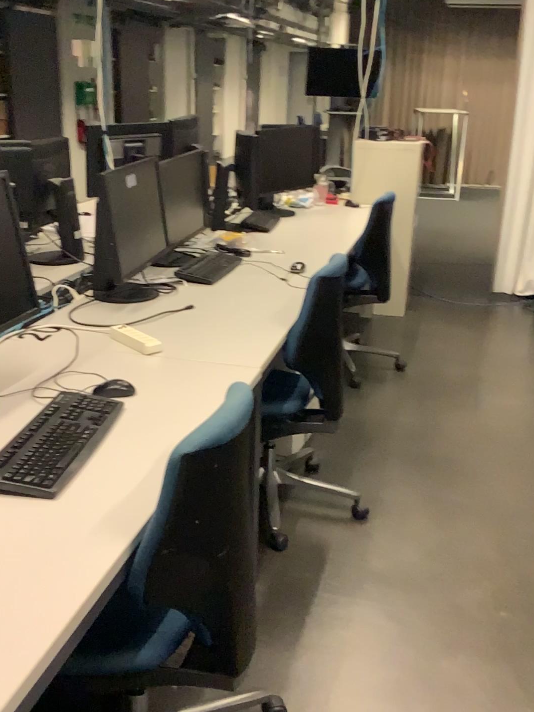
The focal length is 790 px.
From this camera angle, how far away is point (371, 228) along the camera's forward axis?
424cm

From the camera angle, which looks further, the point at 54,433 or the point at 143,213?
the point at 143,213

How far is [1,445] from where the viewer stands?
1.68 metres

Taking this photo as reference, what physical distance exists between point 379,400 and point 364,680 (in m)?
1.98

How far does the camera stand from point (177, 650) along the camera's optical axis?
159 centimetres

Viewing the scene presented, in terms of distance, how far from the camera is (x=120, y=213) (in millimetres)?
2919

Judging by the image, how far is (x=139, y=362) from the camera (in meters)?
2.22

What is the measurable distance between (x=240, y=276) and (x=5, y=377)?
51.7 inches

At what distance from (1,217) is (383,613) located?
1543mm

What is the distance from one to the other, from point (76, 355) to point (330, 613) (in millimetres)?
1063

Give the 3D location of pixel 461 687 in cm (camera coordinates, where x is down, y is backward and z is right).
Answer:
(86, -206, 50)

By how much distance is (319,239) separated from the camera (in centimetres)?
382

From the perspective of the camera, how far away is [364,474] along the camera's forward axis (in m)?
3.18

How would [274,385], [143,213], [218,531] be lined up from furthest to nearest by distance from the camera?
1. [143,213]
2. [274,385]
3. [218,531]

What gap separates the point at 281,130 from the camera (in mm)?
4700

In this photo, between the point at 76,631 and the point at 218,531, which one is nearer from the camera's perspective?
the point at 76,631

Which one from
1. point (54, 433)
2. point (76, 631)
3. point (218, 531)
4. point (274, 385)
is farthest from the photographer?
point (274, 385)

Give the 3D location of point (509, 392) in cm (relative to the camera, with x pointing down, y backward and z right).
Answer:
(19, -405, 123)

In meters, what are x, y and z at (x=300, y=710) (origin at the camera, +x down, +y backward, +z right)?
(0.88, -1.97, 0.08)

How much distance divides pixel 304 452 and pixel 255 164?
1942 mm

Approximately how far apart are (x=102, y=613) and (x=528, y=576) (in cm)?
164

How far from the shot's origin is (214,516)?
1.45 metres
